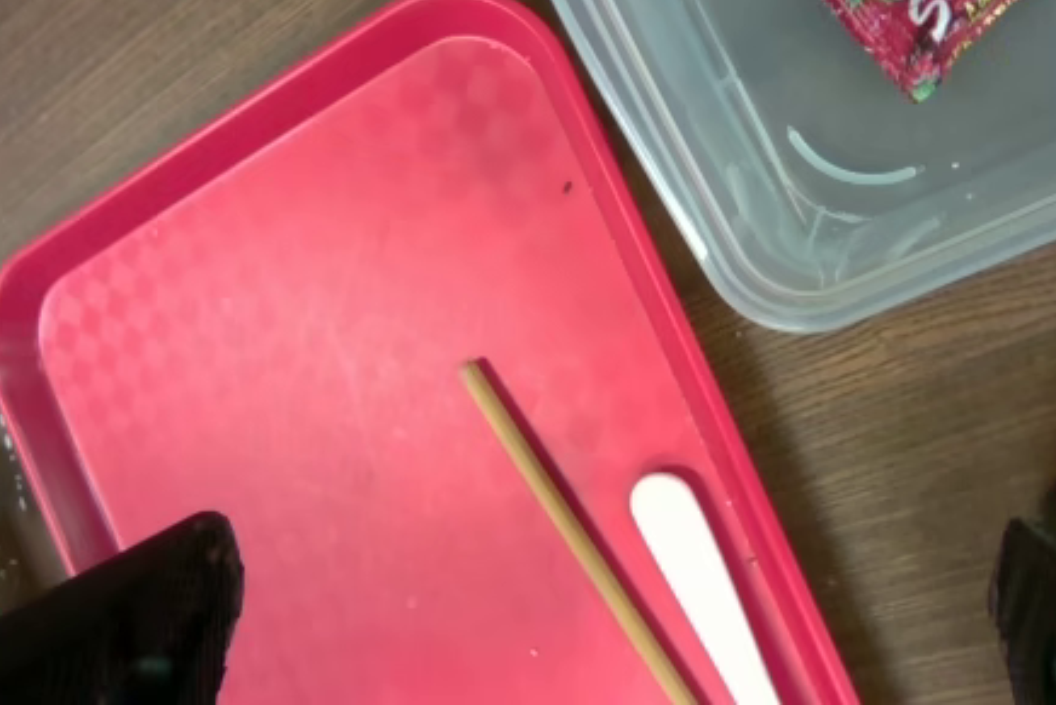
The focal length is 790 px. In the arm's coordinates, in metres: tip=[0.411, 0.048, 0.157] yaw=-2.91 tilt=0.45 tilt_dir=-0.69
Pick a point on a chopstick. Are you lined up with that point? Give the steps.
Chopstick: at (480, 388)
Going straight down, the gripper lands at: (762, 338)
Offset right in the picture ≈ -0.098 m
Offset up in the picture ≈ -0.022 m
Picture right, in the arm's axes = (cos(yaw), sin(yaw)) = (cos(-2.91), sin(-2.91)) = (-0.973, -0.230)
Picture up, in the arm's axes = (-sin(yaw), cos(yaw)) = (0.230, -0.973)
Move = offset right × picture right + offset up × picture up = -0.098 × (-0.973, -0.230) + (-0.022) × (0.230, -0.973) = (0.090, 0.044) m
Target = tip + move = (0.411, 0.048) + (0.090, 0.044) = (0.501, 0.092) m
Distance to move = √(0.090² + 0.044²) = 0.100 m
Lined up (within 0.02 m)? 0.100 ≥ 0.02, so no
